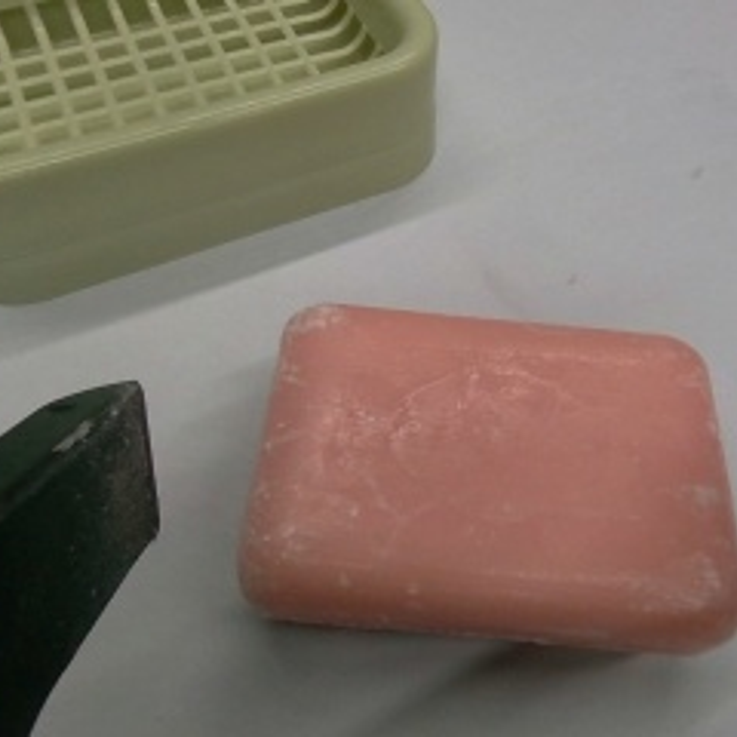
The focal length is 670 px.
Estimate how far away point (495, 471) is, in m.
0.102
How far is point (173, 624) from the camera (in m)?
0.116
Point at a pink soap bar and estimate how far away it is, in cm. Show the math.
Pixel: (492, 489)
Edges: (260, 458), (728, 501)
Apparent size = √((728 − 260)² + (501 − 458)²) = 470 px
Physical size ≈ 7.2 cm
Depth = focal length × physical size / apparent size = 670 × 7.2 / 470 = 10.3 cm
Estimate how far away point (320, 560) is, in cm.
9.4
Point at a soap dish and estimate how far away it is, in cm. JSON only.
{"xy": [142, 96], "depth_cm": 16.4}
